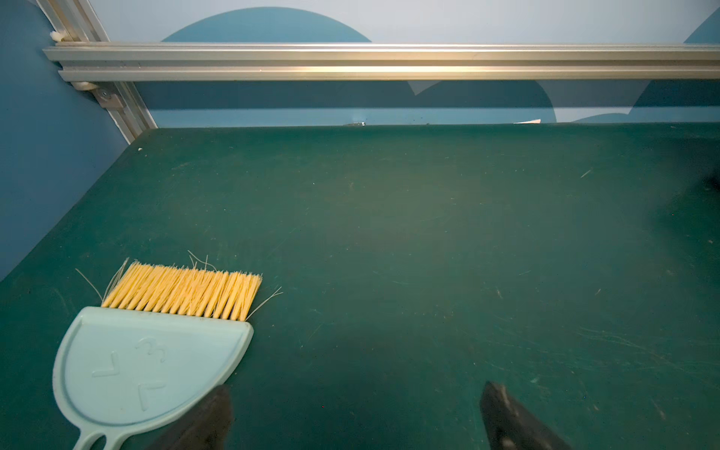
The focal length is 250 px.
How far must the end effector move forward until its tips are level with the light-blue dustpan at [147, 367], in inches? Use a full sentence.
Projected onto the approach axis, the distance from the fingertips to the light-blue dustpan at [147, 367] comes to 1.6 inches.
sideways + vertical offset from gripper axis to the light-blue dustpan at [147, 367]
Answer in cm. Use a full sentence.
To line the gripper up with the light-blue dustpan at [147, 367] in its own frame, it should move 12.6 centimeters to the left and 4.4 centimeters down.
